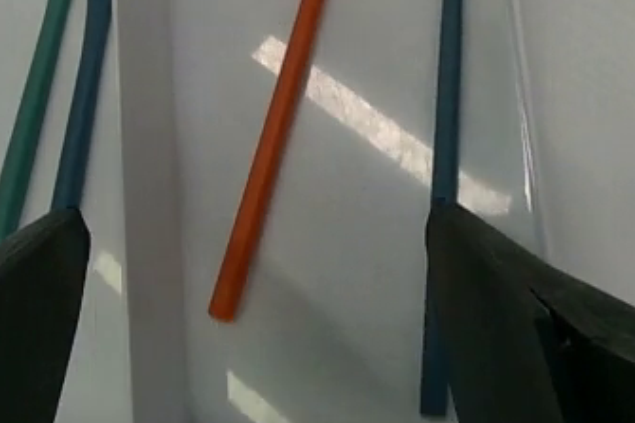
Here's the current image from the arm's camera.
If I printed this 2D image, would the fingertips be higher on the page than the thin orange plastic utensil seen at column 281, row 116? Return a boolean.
false
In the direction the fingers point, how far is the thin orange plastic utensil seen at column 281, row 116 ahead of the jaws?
5 centimetres
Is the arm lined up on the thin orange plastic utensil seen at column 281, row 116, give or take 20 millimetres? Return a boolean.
false
